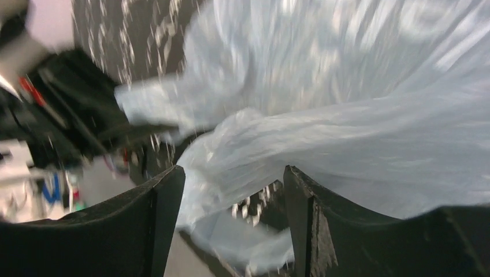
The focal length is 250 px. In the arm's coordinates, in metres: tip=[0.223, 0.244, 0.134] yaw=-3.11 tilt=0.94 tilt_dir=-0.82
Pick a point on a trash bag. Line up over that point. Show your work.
Trash bag: at (344, 82)
Going straight down, the gripper lands at: (289, 149)
Offset right in the picture ≈ 0.021 m
Offset up in the picture ≈ 0.052 m
Picture right, in the arm's axes = (cos(yaw), sin(yaw)) = (cos(-3.11), sin(-3.11)) = (-1.000, -0.032)
Picture up, in the arm's axes = (-sin(yaw), cos(yaw)) = (0.032, -1.000)
Move = offset right × picture right + offset up × picture up = 0.021 × (-1.000, -0.032) + 0.052 × (0.032, -1.000) = (-0.019, -0.053) m
Target = tip + move = (0.223, 0.244) + (-0.019, -0.053) = (0.204, 0.191) m
Distance to move = √((-0.019)² + (-0.053)²) = 0.056 m
Lined up already (within 0.02 m)? 0.056 ≥ 0.02, so no
